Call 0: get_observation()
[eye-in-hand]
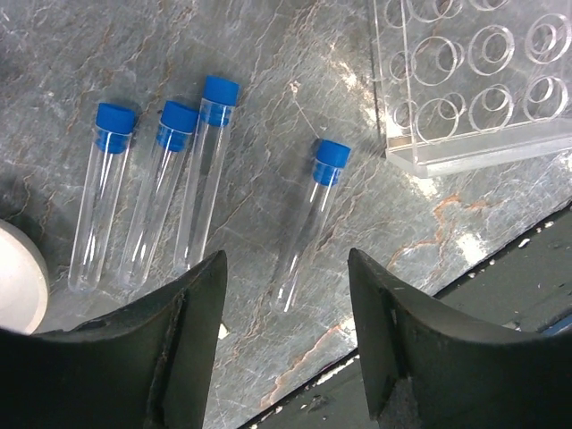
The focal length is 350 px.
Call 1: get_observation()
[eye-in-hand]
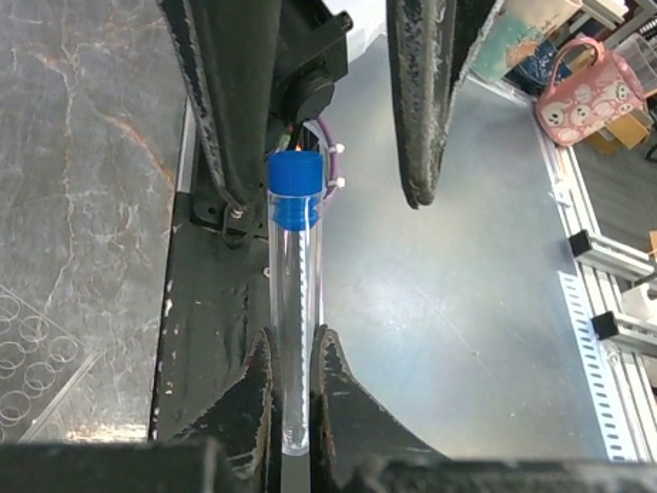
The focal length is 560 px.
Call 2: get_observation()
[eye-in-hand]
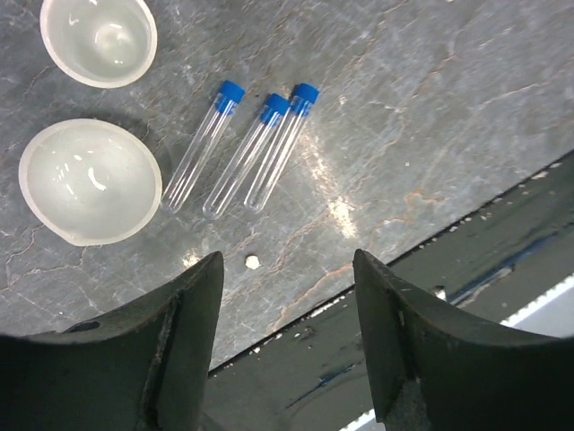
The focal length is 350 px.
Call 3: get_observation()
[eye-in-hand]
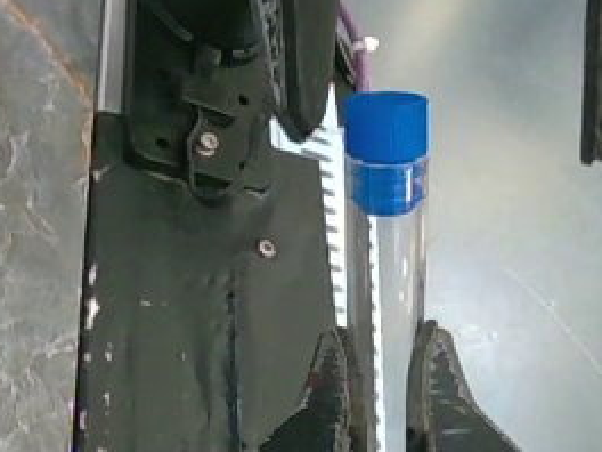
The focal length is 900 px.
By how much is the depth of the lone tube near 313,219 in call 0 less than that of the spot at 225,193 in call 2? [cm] 5.8 cm
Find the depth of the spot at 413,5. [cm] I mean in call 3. 57.9 cm
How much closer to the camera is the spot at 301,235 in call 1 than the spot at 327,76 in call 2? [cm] 8.7 cm
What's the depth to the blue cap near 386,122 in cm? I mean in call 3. 12.9 cm
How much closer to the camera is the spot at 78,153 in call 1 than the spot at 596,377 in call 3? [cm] 8.6 cm
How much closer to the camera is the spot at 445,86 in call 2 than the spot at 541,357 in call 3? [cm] 22.8 cm
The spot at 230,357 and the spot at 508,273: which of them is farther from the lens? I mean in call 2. The spot at 508,273
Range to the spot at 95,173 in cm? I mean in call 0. 14.5 cm
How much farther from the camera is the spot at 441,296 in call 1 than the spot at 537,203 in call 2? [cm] 24.9 cm
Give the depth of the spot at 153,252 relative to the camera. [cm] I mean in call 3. 37.8 cm
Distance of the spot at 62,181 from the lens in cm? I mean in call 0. 14.5 cm
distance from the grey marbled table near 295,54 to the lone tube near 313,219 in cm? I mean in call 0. 7.0 cm
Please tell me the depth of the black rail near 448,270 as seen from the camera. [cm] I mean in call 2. 28.4 cm
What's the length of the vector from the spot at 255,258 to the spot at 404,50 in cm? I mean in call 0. 10.9 cm
